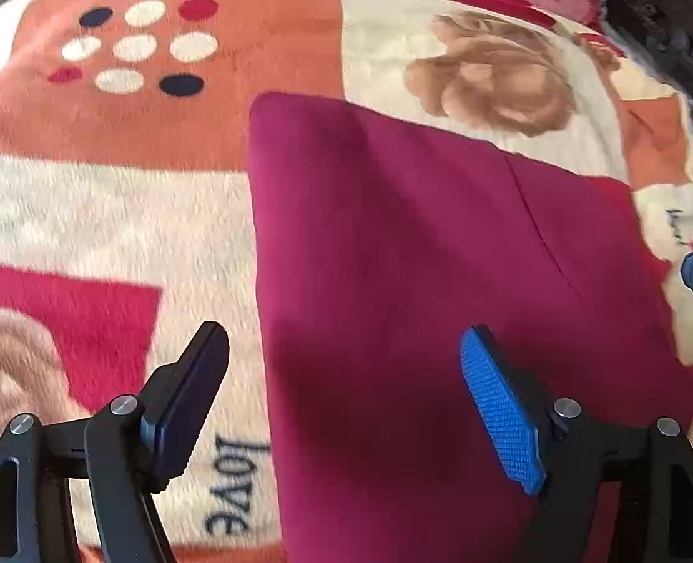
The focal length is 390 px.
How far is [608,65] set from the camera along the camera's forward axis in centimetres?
46.1

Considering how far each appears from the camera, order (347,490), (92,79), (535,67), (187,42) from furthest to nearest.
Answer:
(535,67) > (187,42) > (92,79) > (347,490)

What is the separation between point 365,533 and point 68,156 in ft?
0.867

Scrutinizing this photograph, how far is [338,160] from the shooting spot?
0.168 metres

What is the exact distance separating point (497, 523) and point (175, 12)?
0.394 meters

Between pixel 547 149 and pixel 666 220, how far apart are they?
0.566ft

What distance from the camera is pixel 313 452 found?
4.75 inches

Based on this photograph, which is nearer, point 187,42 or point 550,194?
point 550,194

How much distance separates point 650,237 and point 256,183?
36.5 cm

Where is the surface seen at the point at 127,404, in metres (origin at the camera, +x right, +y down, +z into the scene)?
(-0.049, 0.029, 0.074)

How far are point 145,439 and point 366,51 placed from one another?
300 mm

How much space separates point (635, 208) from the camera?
0.302 meters

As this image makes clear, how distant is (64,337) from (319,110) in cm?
17.5

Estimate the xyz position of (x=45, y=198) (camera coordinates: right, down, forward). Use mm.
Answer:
(-188, -45, 181)

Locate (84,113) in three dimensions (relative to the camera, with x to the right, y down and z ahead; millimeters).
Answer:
(-188, -113, 208)

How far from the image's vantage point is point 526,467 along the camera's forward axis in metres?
0.068

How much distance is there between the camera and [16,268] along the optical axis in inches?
6.29

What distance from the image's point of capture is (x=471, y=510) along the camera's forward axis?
114 millimetres

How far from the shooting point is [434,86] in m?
0.270

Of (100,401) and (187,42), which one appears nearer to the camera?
(100,401)

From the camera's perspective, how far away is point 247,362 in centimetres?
17.7

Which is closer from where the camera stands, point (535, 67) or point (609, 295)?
point (609, 295)

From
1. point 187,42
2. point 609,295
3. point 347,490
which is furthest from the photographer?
point 187,42
